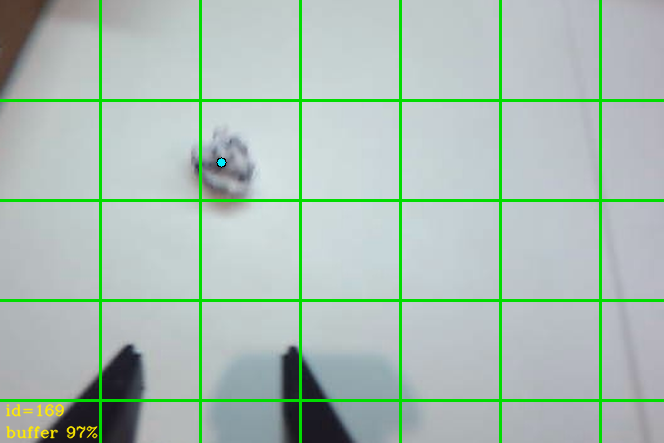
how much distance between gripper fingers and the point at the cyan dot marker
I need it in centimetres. 21.2 centimetres
